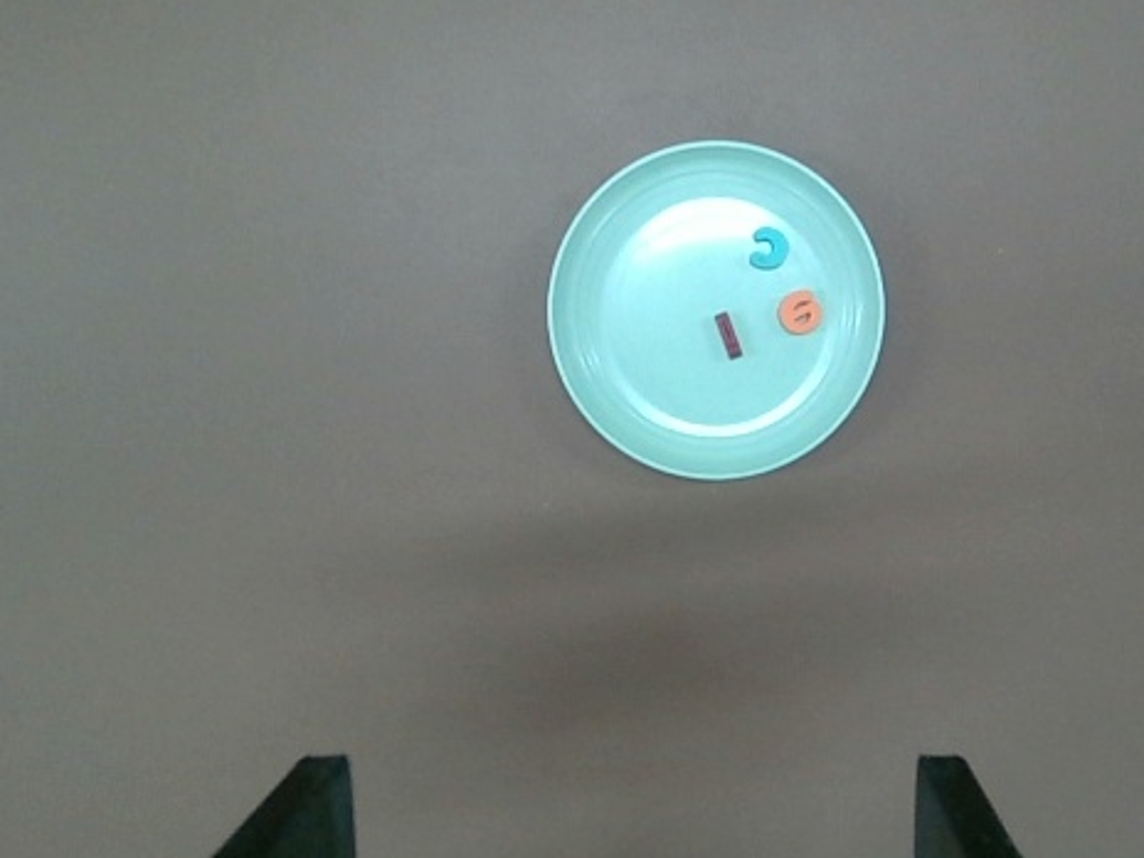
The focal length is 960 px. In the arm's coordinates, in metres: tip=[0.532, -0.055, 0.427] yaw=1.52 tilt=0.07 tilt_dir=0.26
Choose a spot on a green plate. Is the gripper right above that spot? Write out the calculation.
Green plate: at (681, 366)
Going straight down, the gripper lands at: (665, 407)
Offset right in the picture ≈ 0.010 m
Offset up in the picture ≈ 0.026 m
Picture right, in the arm's axes = (cos(yaw), sin(yaw)) = (cos(1.52), sin(1.52)) = (0.051, 0.999)
Picture up, in the arm's axes = (-sin(yaw), cos(yaw)) = (-0.999, 0.051)
Move = offset right · picture right + offset up · picture up = 0.010 · (0.051, 0.999) + 0.026 · (-0.999, 0.051) = (-0.025, 0.011) m
New position = tip + move = (0.532, -0.055) + (-0.025, 0.011) = (0.507, -0.044) m
Distance to move = √((-0.025)² + 0.011²) = 0.027 m
Lined up (within 0.02 m)? 0.027 ≥ 0.02, so no
